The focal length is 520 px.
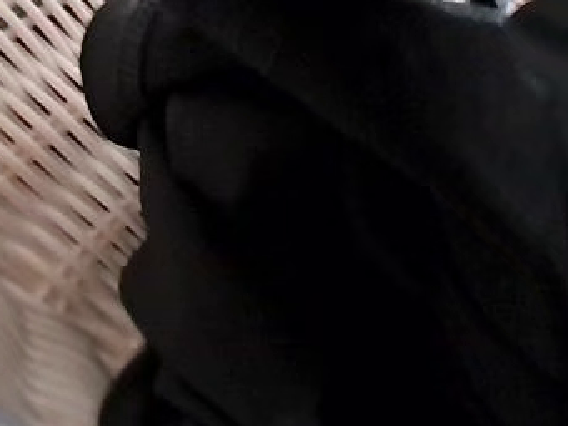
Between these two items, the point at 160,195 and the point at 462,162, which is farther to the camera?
the point at 160,195

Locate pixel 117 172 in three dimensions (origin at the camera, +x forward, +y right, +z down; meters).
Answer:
(0.180, -0.055, -0.014)

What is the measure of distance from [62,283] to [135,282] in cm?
6.2

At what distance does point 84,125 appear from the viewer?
0.588ft

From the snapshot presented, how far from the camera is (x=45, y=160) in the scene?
0.172m

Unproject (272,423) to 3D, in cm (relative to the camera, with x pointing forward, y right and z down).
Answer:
(9.3, -0.2, 3.6)

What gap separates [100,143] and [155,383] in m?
0.099

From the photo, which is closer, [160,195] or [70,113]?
[160,195]

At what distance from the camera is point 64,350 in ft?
0.430

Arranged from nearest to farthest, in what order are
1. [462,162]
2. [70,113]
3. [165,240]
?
[462,162]
[165,240]
[70,113]

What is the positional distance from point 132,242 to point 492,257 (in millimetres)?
125

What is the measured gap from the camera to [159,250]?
0.356 feet

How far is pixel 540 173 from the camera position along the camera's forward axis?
0.068 metres

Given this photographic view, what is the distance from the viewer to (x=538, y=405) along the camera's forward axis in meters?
0.079

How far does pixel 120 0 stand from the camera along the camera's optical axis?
0.119m

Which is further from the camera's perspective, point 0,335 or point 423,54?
point 0,335

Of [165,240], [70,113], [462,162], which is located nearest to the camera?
[462,162]

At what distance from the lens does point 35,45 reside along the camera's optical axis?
18.1 cm

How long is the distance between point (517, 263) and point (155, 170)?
0.072 meters

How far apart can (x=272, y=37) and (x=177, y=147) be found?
0.101ft

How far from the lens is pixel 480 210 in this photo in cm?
7.5

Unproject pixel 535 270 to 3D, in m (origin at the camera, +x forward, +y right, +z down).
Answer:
(0.075, 0.037, 0.009)

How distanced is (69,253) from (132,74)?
7.5 cm
